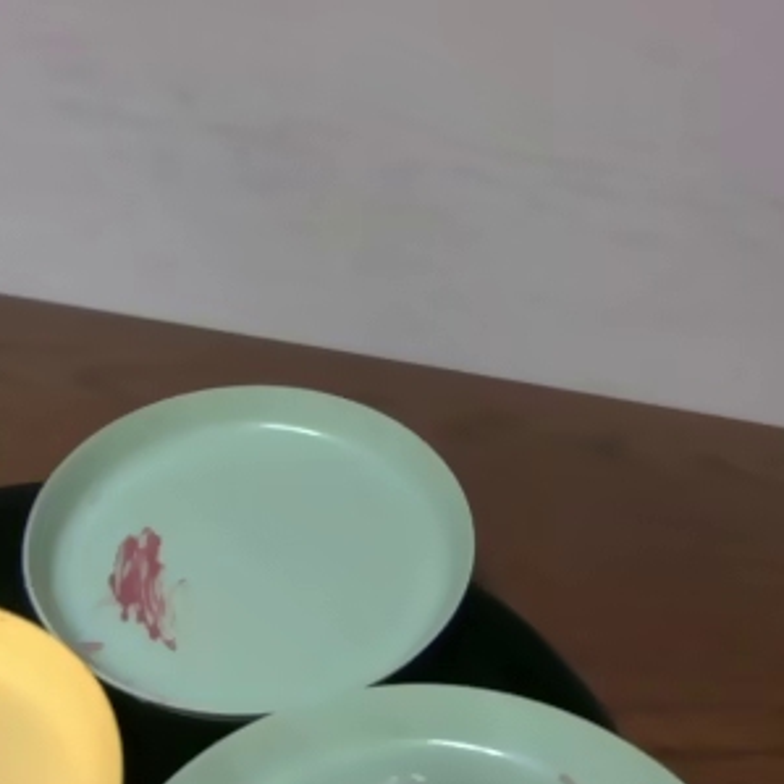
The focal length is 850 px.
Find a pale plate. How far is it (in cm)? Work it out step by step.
Pixel: (247, 536)
Endpoints: (24, 551), (473, 551)
Apparent span = 473 - 24 = 449 px
True span ≈ 18.3 cm
Depth = focal length * true span / apparent span = 850 * 18.3 / 449 = 34.6 cm
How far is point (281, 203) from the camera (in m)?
0.57
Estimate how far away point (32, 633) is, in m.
0.30
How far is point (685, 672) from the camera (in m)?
0.36
